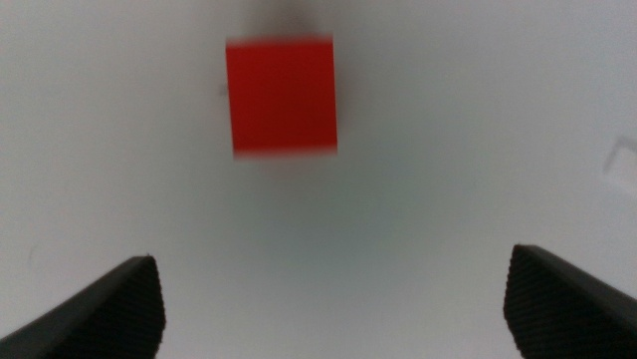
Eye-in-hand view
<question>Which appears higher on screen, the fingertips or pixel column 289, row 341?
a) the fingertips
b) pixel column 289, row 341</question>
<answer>a) the fingertips</answer>
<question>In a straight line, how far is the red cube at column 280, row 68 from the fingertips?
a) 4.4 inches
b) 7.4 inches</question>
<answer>a) 4.4 inches</answer>
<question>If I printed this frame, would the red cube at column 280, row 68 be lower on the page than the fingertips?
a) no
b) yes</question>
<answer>a) no</answer>
